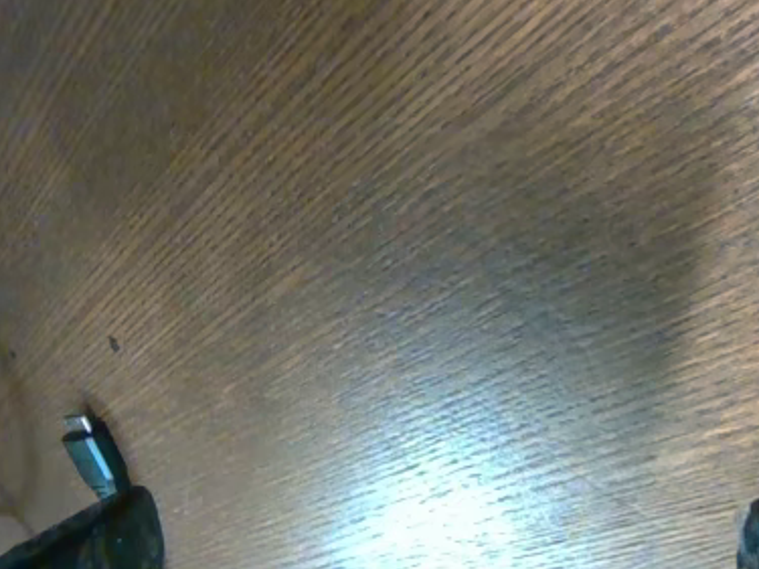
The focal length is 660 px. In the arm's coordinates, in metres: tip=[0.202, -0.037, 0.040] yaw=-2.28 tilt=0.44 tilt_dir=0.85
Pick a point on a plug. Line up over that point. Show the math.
Plug: pixel (90, 442)
Spot straight below the gripper: (562, 358)
Offset right in the image ≈ -0.164 m
Offset up in the image ≈ -0.074 m
Image right, in the arm's axes = (cos(yaw), sin(yaw)) = (cos(-2.28), sin(-2.28)) = (-0.651, -0.759)
Image up, in the arm's axes = (-sin(yaw), cos(yaw)) = (0.759, -0.651)
Move = offset right × image right + offset up × image up = -0.164 × (-0.651, -0.759) + (-0.074) × (0.759, -0.651) = (0.051, 0.173) m
Target = tip + move = (0.202, -0.037) + (0.051, 0.173) = (0.253, 0.136) m
Length of the move = √(0.051² + 0.173²) = 0.180 m
Lined up before moving (within 0.02 m)? 0.180 ≥ 0.02, so no
